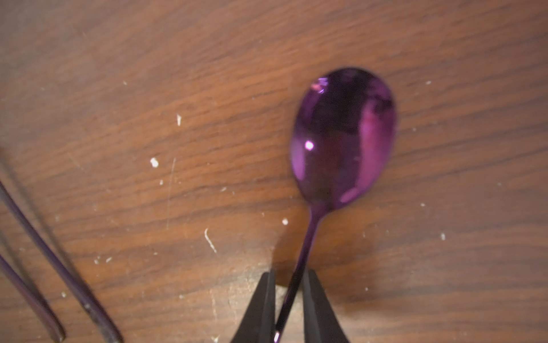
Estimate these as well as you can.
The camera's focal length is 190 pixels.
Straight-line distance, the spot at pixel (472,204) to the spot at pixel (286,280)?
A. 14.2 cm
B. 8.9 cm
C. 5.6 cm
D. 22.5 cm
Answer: B.
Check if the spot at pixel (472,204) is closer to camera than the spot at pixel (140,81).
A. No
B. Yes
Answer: B.
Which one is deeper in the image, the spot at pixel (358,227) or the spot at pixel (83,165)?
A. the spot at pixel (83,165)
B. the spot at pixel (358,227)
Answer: A.
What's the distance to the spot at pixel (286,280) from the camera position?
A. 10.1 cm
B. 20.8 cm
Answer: A.
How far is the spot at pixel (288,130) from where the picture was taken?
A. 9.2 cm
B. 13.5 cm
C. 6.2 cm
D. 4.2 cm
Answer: A.
